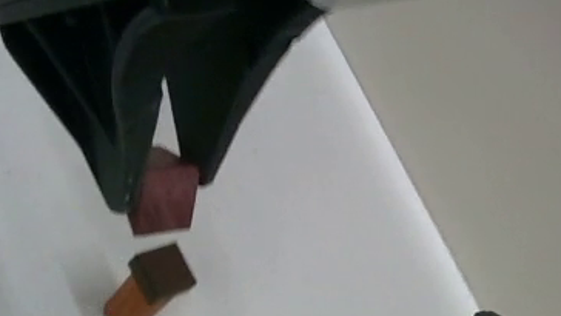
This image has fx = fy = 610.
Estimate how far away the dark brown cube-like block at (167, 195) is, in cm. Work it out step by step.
Real span ≈ 3.2 cm
Endpoints: (155, 233), (180, 160)
Span in the image = sqrt((180 - 155)^2 + (233 - 160)^2) = 77 px
Depth = focal length * real span / span in the image = 610 * 3.2 / 77 = 25.4 cm
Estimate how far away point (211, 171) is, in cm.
25.6
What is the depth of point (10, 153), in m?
0.409
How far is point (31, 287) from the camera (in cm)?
37.8
